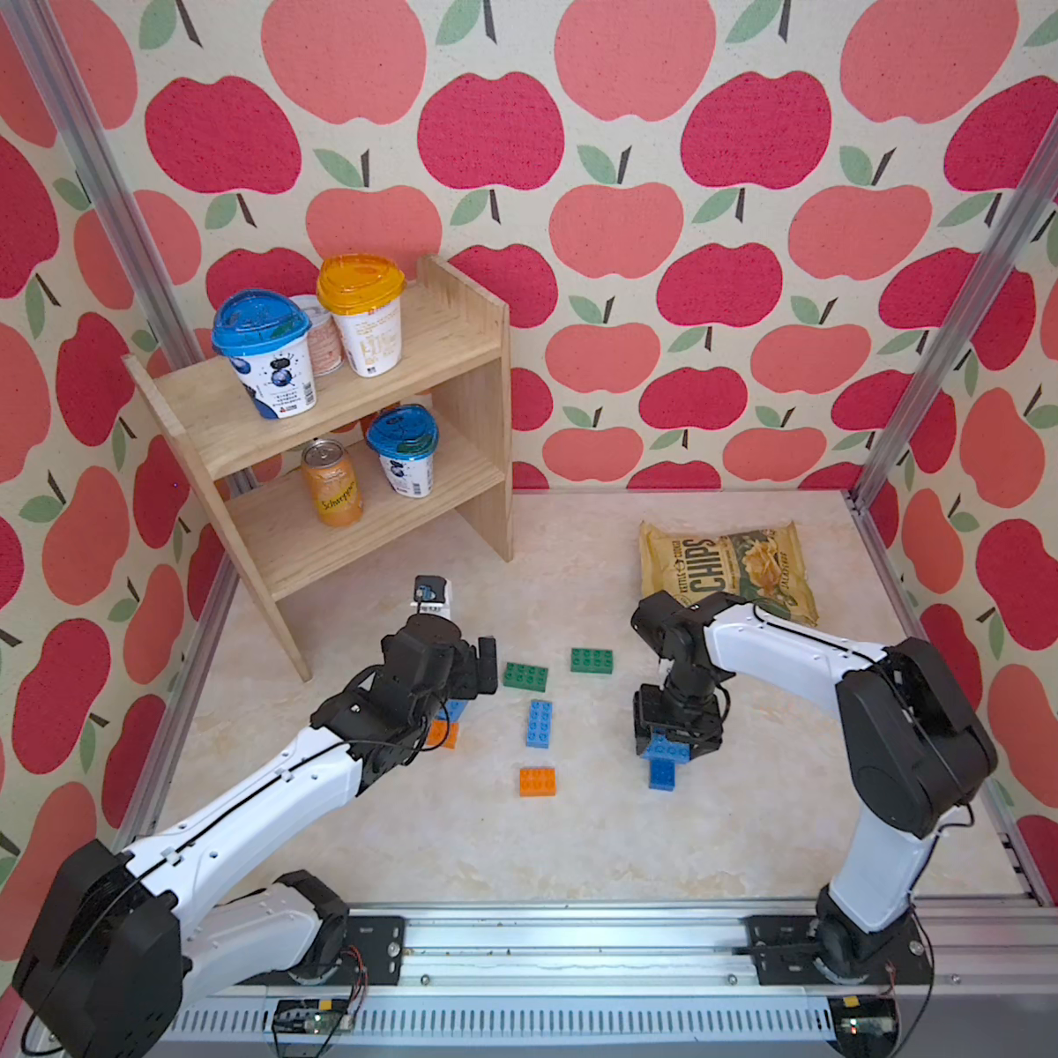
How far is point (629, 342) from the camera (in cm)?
104.4
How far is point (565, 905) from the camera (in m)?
0.805
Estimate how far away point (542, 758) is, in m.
0.910
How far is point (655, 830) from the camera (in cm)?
84.9
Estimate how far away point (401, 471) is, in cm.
88.6
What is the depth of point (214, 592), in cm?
115.4
